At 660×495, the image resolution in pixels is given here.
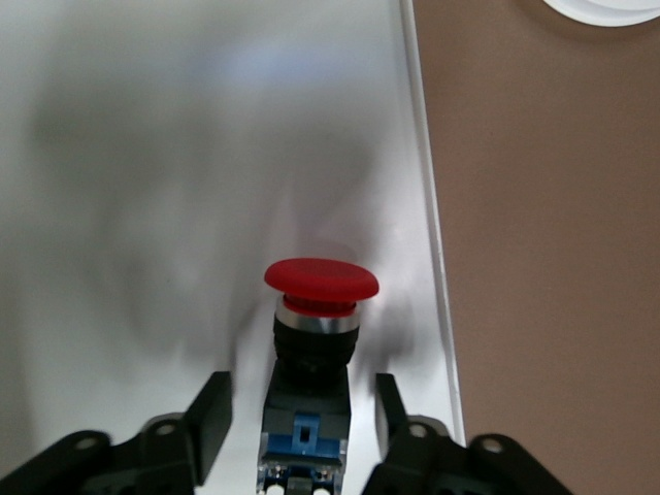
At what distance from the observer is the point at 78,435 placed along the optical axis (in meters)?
0.110

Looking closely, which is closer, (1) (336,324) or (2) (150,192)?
(1) (336,324)

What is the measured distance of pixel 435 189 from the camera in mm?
298

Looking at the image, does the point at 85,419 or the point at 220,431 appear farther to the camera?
the point at 85,419

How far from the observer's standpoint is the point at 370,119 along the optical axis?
0.151m

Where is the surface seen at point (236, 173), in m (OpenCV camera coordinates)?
(-0.037, -0.029, 0.153)

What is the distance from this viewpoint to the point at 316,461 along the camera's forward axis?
0.134 m

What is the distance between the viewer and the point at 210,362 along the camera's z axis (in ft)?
0.531

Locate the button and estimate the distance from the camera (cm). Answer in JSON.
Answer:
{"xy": [320, 283], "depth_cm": 12.9}

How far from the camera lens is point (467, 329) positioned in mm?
307

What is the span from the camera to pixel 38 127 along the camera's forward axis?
0.151m

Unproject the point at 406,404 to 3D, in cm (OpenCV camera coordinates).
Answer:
(3.1, 6.5, 16.5)

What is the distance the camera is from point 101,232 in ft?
0.512

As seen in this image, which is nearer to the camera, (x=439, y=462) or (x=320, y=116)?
(x=439, y=462)

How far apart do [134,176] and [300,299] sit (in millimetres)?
82

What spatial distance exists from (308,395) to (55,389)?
111mm

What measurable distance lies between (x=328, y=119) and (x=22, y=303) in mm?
142

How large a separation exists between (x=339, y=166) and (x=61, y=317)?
0.127m
